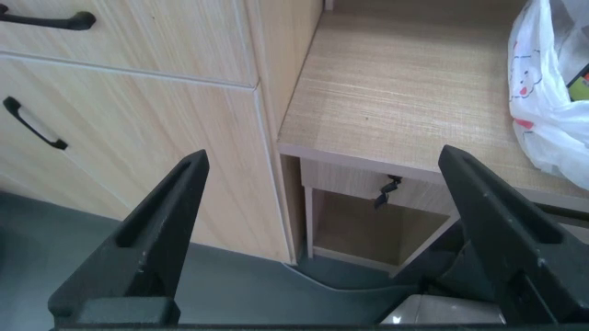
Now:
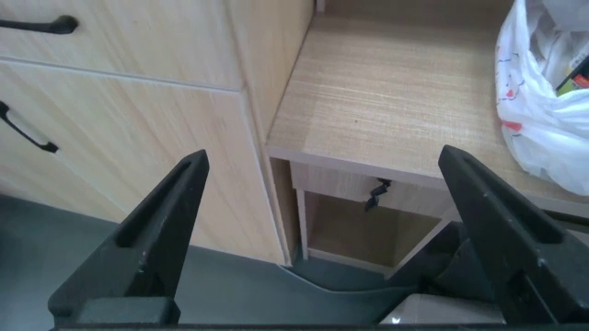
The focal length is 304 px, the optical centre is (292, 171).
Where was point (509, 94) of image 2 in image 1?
[522, 91]
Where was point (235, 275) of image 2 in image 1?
[239, 273]
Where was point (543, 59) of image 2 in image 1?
hidden
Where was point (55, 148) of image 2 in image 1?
[65, 145]
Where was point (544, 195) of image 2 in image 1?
[556, 192]
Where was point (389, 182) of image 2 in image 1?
[400, 179]
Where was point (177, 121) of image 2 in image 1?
[189, 118]
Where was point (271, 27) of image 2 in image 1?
[284, 23]
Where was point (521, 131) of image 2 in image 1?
[533, 129]
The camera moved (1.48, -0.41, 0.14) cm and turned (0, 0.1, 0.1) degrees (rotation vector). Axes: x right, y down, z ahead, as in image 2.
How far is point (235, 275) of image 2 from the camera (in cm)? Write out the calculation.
In image 1: (239, 273)
Lens distortion: small
With the camera's turn undone = (239, 273) rotated by (0, -0.1, -0.1) degrees = (239, 273)
Disparity in x = 239 - 235 = 4 px, too small to triangulate
Depth ≈ 100.3 cm
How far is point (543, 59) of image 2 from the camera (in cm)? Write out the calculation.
In image 1: hidden, so can't triangulate
Depth ≈ 46.1 cm
